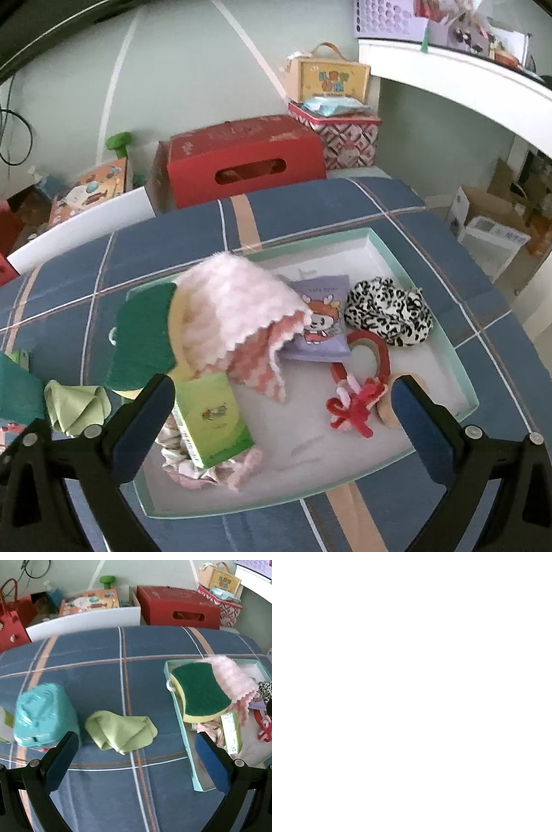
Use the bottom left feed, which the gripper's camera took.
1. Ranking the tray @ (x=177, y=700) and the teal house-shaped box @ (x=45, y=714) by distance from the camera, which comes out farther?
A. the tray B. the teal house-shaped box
A
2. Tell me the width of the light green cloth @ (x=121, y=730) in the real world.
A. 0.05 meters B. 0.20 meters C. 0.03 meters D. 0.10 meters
A
